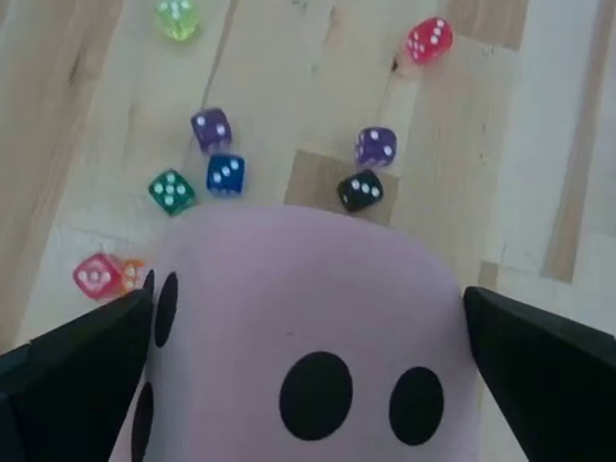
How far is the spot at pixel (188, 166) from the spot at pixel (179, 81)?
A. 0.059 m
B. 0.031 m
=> B. 0.031 m
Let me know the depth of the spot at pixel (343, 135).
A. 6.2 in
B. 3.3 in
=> A. 6.2 in
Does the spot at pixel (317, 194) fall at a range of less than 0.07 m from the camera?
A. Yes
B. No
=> B. No
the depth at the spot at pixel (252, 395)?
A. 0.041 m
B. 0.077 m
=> B. 0.077 m
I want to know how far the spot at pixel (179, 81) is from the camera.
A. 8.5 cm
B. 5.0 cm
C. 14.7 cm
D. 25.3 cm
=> C. 14.7 cm
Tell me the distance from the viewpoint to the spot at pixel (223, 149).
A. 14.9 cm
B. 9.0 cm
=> A. 14.9 cm
